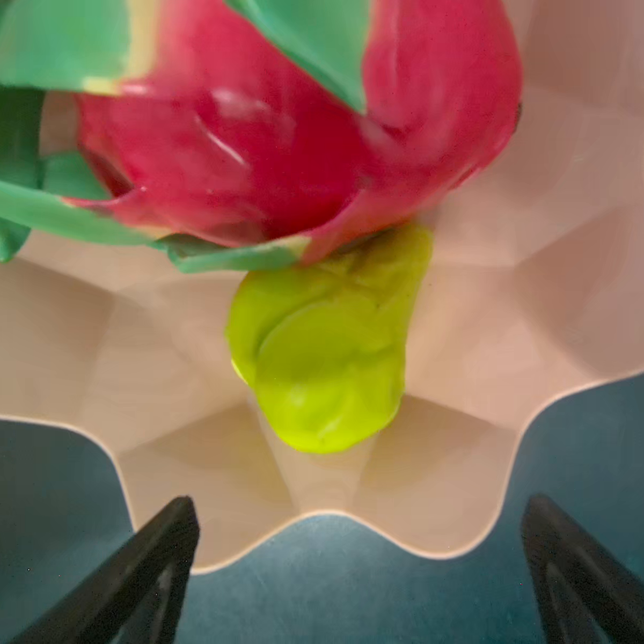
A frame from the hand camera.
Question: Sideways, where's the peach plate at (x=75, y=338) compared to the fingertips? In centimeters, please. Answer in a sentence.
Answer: The lateral shift required before the jaws line up with the peach plate is 11.4 cm to the left.

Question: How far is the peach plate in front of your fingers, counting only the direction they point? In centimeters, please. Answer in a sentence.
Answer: Projected onto the approach axis, the distance from the fingertips to the peach plate comes to 6.4 cm.

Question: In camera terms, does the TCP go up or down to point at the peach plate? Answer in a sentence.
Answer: In the gripper's camera frame, the direction toward the peach plate is up.

